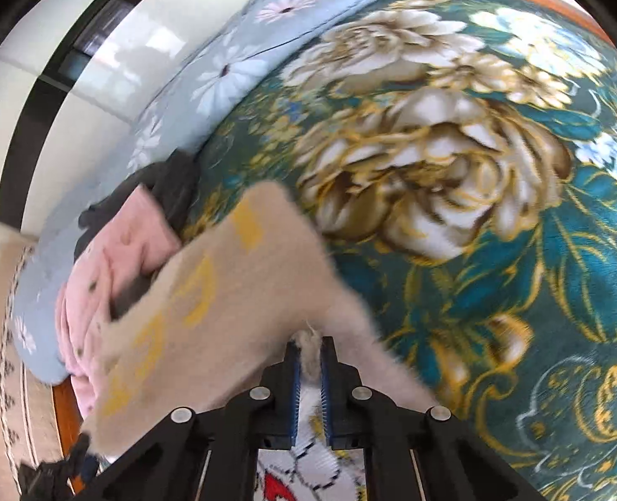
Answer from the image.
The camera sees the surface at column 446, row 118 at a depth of 17.4 cm.
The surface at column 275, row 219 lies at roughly 17.1 cm from the camera.
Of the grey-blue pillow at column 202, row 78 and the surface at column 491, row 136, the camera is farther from the grey-blue pillow at column 202, row 78.
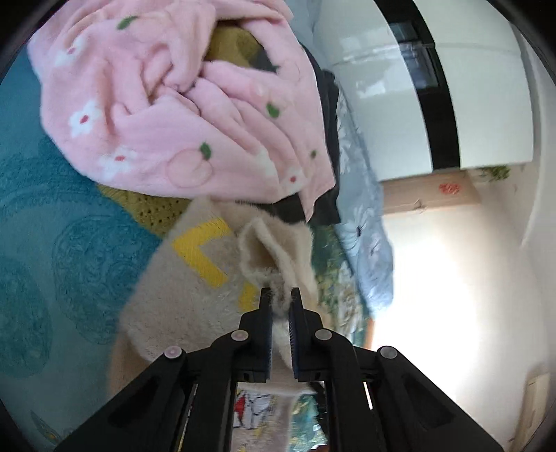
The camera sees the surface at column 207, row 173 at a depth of 17.1 cm.
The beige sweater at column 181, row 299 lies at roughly 14.1 cm from the camera.
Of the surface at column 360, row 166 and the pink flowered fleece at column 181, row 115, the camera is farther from the surface at column 360, row 166.
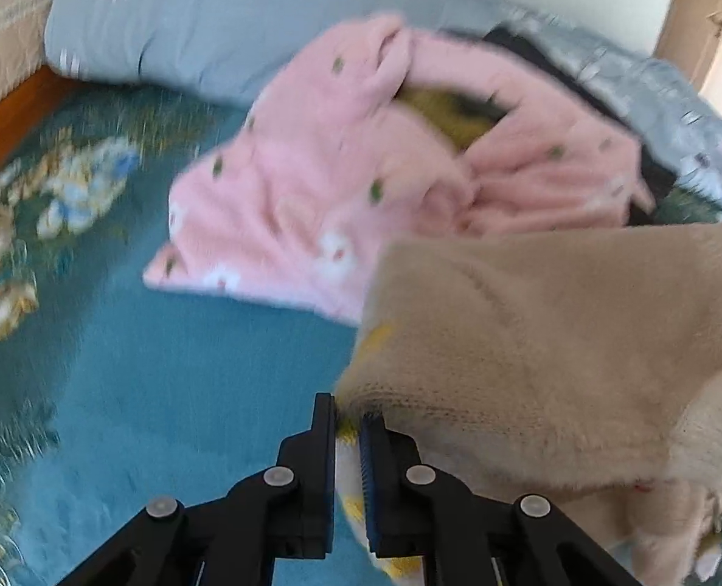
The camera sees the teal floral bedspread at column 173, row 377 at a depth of 27.6 cm.
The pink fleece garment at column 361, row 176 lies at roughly 29.1 cm from the camera.
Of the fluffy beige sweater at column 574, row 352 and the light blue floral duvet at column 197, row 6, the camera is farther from the light blue floral duvet.
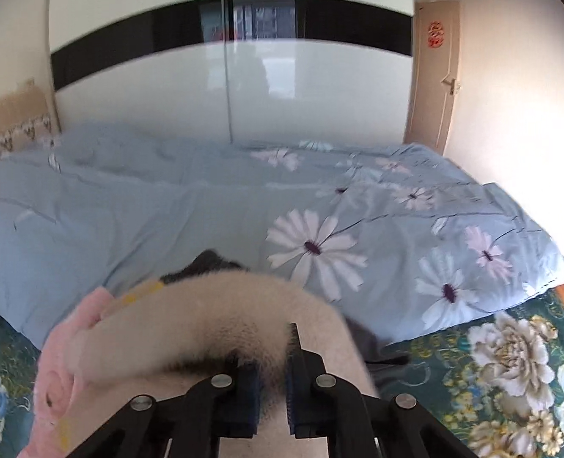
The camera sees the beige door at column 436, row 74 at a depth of 198.8 cm.
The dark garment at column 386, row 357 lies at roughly 36.0 cm from the camera.
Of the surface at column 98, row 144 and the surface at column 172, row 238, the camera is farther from the surface at column 98, row 144.
